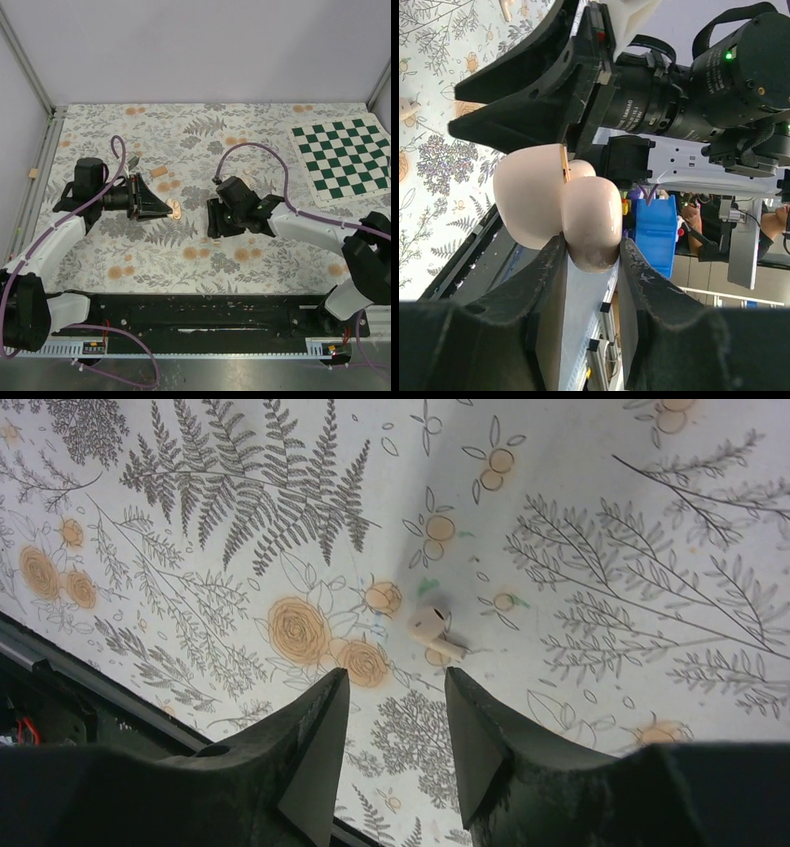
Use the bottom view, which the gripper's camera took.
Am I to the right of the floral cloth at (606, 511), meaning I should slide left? no
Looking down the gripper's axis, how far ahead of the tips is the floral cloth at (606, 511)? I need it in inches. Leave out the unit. 2
